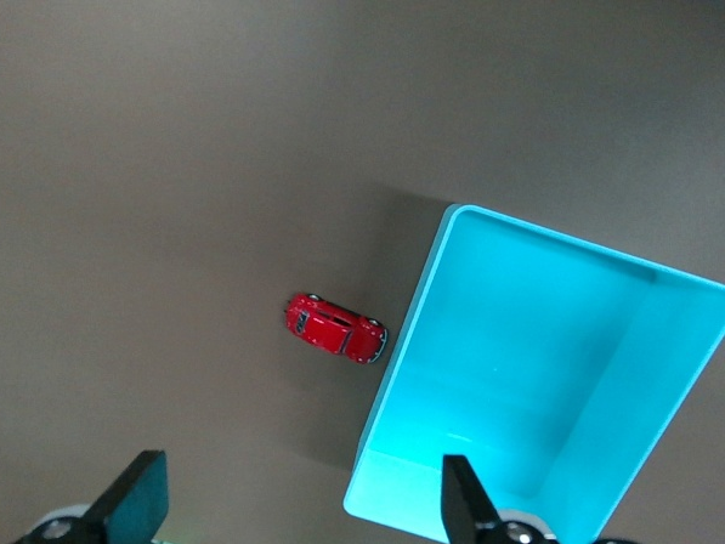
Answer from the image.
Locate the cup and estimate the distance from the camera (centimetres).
Not found
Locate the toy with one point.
[336, 327]
